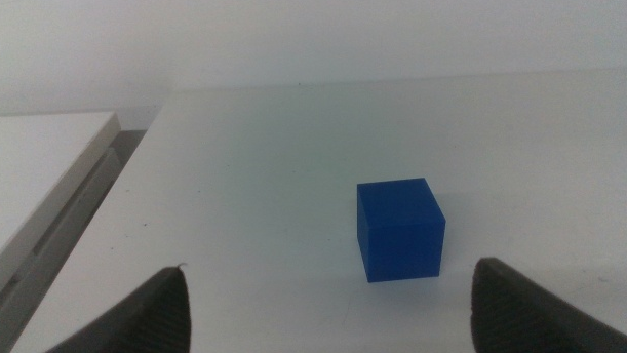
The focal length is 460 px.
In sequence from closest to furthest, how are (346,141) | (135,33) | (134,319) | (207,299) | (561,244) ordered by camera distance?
(134,319)
(207,299)
(561,244)
(346,141)
(135,33)

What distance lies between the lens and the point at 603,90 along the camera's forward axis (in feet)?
1.80

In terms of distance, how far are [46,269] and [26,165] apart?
12.7 cm

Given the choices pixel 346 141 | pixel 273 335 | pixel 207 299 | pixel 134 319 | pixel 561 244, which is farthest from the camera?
pixel 346 141

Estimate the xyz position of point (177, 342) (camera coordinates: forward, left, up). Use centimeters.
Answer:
(11.0, 3.2, -3.9)

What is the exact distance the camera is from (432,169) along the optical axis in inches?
17.00

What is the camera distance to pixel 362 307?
30.5 centimetres

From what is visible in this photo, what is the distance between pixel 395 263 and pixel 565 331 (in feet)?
0.76

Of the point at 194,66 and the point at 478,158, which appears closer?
the point at 478,158

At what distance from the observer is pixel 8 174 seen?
0.46 m

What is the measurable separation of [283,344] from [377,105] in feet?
1.12

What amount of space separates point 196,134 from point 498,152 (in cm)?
31.6

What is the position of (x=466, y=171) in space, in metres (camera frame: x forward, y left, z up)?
(0.425, -0.140, 0.004)

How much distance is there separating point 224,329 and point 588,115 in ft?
1.43

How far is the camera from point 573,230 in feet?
1.16

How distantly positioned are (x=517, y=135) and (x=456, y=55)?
168 millimetres

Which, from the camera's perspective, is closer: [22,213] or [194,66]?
[22,213]

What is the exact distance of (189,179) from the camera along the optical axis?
443 millimetres

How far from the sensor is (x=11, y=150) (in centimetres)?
50.5

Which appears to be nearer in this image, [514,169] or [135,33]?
[514,169]

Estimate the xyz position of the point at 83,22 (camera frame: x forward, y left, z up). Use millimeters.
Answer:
(574, 282, 189)

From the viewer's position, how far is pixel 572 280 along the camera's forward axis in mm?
312

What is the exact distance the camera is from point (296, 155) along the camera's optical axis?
1.538 feet
